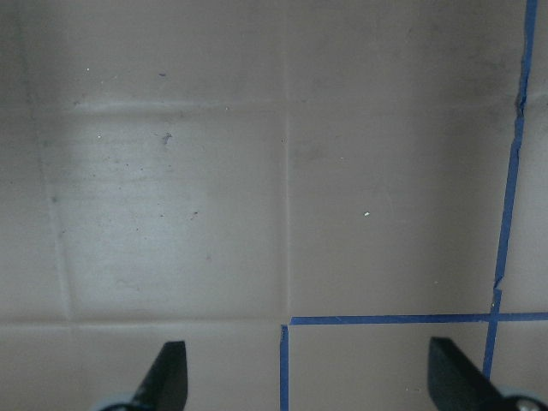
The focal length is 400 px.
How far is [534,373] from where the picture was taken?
1.545ft

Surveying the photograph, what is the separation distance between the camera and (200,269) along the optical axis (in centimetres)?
44.3

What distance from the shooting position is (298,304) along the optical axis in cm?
45.2

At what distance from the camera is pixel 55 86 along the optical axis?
39.7 cm

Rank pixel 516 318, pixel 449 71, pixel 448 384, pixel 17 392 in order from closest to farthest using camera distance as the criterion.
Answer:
pixel 448 384, pixel 449 71, pixel 516 318, pixel 17 392

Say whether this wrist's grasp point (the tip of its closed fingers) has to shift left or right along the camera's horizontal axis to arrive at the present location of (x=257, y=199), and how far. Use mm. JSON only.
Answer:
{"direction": "left", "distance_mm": 31}

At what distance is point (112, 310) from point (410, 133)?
381 mm

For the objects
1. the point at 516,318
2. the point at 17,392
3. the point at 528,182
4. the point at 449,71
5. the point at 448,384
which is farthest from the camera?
the point at 17,392

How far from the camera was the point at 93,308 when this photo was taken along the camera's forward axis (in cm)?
45.6

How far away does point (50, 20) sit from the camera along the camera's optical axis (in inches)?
15.04

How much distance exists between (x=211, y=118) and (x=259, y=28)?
3.85 inches

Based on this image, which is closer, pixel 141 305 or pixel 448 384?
pixel 448 384

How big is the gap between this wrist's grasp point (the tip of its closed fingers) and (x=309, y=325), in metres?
0.310

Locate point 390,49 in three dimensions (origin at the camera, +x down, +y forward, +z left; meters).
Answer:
(-0.151, 0.386, -0.111)

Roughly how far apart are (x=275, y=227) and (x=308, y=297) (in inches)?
3.58

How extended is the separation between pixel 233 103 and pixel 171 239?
6.32 inches

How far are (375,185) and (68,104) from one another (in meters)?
0.325

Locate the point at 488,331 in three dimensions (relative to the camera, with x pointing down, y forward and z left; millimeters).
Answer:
(146, 458, -245)

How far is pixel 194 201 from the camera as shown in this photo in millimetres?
425

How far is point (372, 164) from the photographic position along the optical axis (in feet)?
1.354

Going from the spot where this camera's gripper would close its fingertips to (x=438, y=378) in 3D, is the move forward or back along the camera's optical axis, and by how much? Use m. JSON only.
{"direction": "back", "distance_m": 0.024}

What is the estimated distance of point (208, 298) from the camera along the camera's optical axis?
452 millimetres

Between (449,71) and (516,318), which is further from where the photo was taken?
(516,318)

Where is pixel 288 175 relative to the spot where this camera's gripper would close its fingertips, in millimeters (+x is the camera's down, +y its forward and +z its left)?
(-89, 257, -2)

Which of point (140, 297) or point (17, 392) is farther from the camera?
point (17, 392)

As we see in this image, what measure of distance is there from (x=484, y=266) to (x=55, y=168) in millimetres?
474

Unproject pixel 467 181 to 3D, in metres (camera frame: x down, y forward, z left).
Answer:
(-0.026, 0.416, -0.201)
